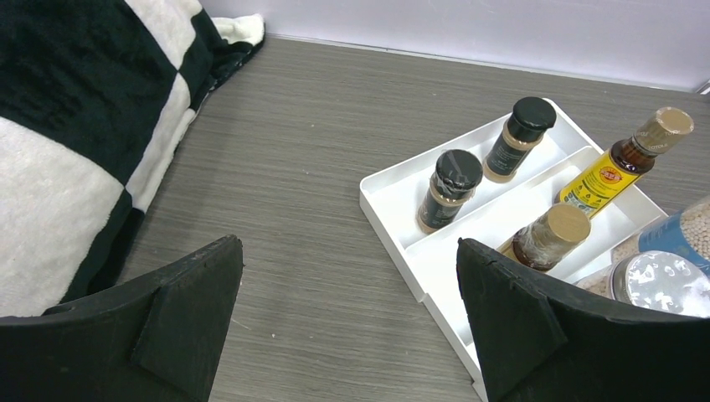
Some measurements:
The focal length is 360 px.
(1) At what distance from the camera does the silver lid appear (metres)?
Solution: ~0.220 meters
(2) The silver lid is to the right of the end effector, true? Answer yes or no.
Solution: yes
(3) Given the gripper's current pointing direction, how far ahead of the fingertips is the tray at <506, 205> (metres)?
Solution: ~0.181 meters
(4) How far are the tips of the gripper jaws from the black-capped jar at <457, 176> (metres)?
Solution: ~0.188 meters
